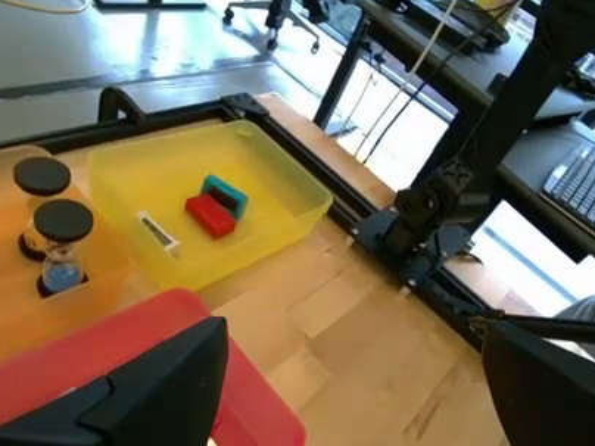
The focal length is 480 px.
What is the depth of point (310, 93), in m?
2.948
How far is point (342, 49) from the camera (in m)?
3.430
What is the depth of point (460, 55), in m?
1.033
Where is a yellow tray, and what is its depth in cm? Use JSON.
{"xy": [149, 172], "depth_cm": 61.1}
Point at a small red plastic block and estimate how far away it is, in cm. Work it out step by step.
Position in the image: (211, 215)
Opposite edges: (195, 197), (228, 233)
Size in the image = sqrt((228 - 195)^2 + (233 - 197)^2) = 49 px
Physical size: about 6.4 cm
Depth = focal length * physical size / size in the image = 480 * 6.4 / 49 = 62.7 cm
